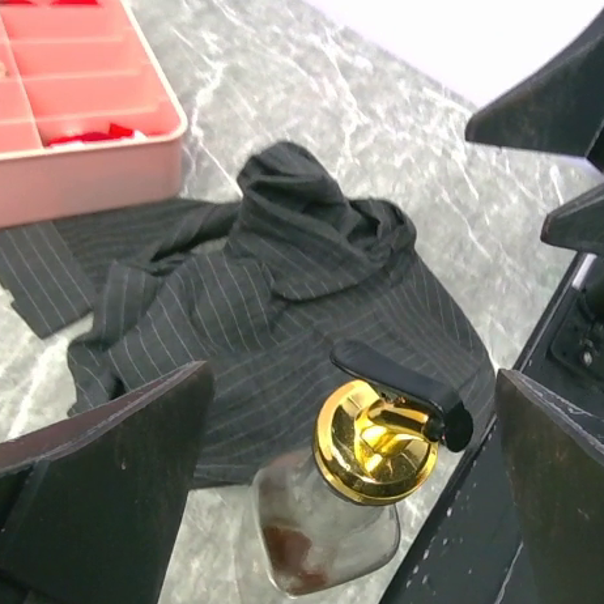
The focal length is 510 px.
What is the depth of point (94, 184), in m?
0.444
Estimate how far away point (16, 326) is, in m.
0.397
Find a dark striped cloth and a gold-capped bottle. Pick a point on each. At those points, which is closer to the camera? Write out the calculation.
Dark striped cloth: pixel (315, 267), depth ~ 43.4 cm
Gold-capped bottle: pixel (330, 477), depth ~ 13.7 cm
Comparison: 13.7 < 43.4
Answer: gold-capped bottle
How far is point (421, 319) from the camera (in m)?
0.478
